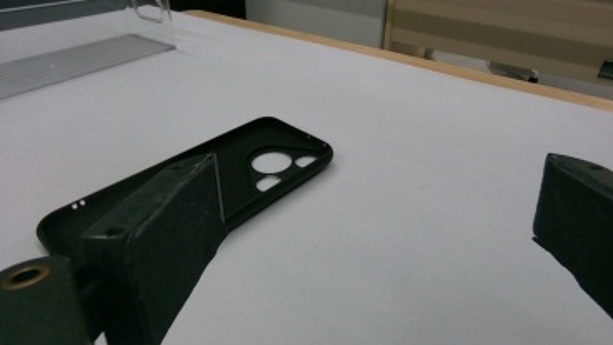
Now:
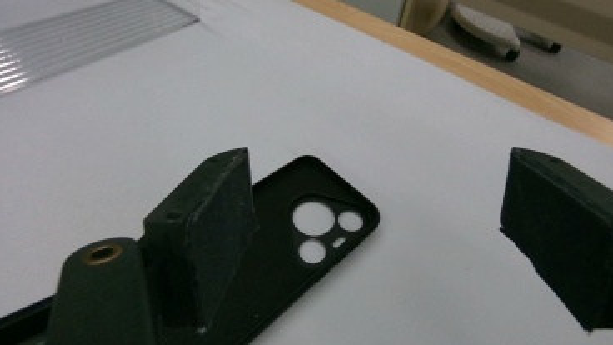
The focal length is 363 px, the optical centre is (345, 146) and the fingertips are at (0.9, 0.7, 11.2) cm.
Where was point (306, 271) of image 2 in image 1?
[262, 197]
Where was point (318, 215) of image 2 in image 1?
[277, 160]
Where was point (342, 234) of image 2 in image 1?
[297, 169]
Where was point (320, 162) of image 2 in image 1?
[279, 121]
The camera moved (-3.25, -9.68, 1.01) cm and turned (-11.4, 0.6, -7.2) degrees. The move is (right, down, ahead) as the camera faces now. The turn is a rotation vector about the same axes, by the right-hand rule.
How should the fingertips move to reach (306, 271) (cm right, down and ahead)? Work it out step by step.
Match in image 1: (262, 197)
Lens distortion: small
Corrected for the turn = (262, 197) rotated by (11.4, -0.6, 7.2) degrees = (257, 114)
Parallax in y = 114 - 271 = -157 px
Pixels from centre = 114 - 146 = -32 px
Depth = (focal length · move down - pixels from centre · move ahead) / parallax = (363 · (-9.68) - (-32) · 1.01) / (-157) = (-3513.84 - (-32.32)) / (-157) = -3481.52 / (-157) = 22.2 cm
Right of the camera = (x - centre x) · depth / focal length = (306 - 345) · 22.2 / 363 = -2.4 cm
Down from the camera = (y - centre y) · depth / focal length = (271 - 146) · 22.2 / 363 = 7.6 cm
From the fingertips = (right, down, depth) - fingertips = (-2.4, 7.6, 22.2) - (0.9, 0.7, 11.2) = (-3.3, 6.9, 11.0) cm
Between the fingers? no
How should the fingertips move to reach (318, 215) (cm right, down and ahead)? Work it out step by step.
Match in image 1: (277, 160)
Lens distortion: small
Corrected for the turn = (277, 160) rotated by (11.4, -0.6, 7.2) degrees = (275, 78)
Parallax in y = 78 - 215 = -137 px
Pixels from centre = 78 - 146 = -68 px
Depth = (focal length · move down - pixels from centre · move ahead) / parallax = (363 · (-9.68) - (-68) · 1.01) / (-137) = (-3513.84 - (-68.68)) / (-137) = -3445.16 / (-137) = 25.1 cm
Right of the camera = (x - centre x) · depth / focal length = (318 - 345) · 25.1 / 363 = -1.9 cm
Down from the camera = (y - centre y) · depth / focal length = (215 - 146) · 25.1 / 363 = 4.8 cm
From the fingertips = (right, down, depth) - fingertips = (-1.9, 4.8, 25.1) - (0.9, 0.7, 11.2) = (-2.8, 4.1, 13.9) cm
Between the fingers? no
